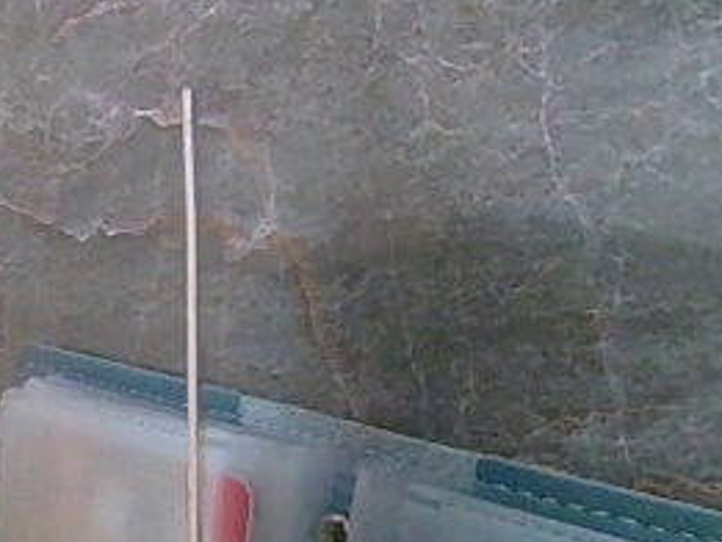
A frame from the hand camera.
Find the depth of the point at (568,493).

129 mm

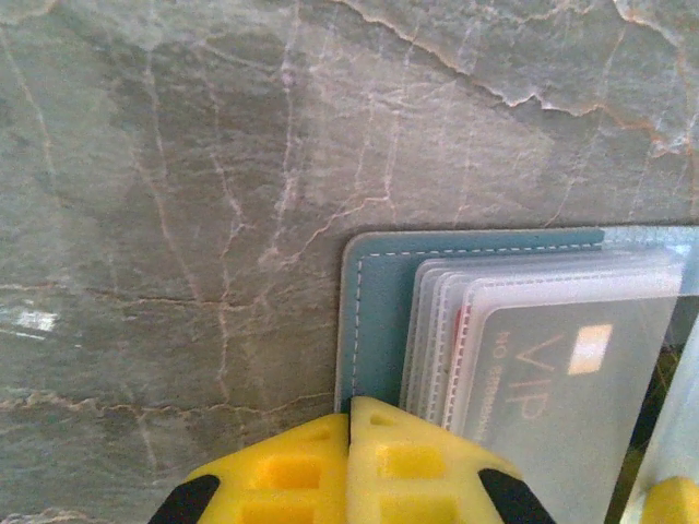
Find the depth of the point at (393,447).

67 mm

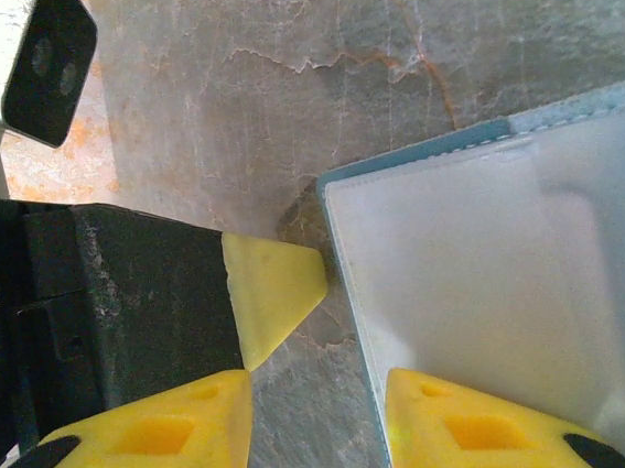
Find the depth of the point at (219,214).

210 mm

